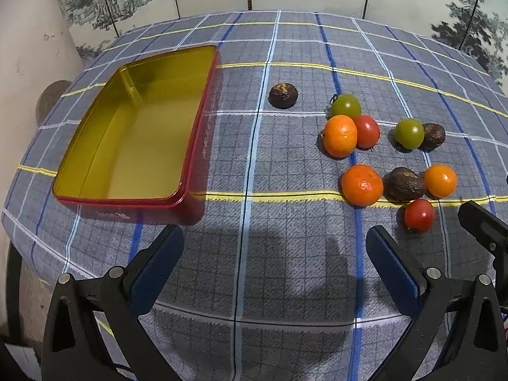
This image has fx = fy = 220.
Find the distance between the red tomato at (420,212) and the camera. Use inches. Looks like 6.0 inches.
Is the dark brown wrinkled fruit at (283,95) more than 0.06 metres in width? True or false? False.
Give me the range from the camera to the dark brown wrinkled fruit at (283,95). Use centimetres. The depth is 24.4 centimetres.
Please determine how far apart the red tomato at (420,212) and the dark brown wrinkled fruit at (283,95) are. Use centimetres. Around 19.1 centimetres.
